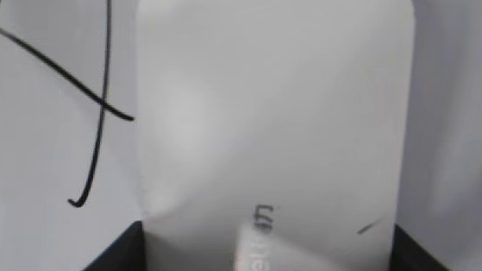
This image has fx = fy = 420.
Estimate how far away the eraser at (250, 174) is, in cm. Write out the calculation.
Real size ≈ 5.9 cm
Edge pixels: (140, 174), (399, 174)
Size in the image = 399 - 140 = 259 px
Depth = focal length · real size / size in the image = 420 · 5.9 / 259 = 9.6 cm
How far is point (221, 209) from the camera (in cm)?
9.7
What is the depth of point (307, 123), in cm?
9.1
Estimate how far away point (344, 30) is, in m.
0.087
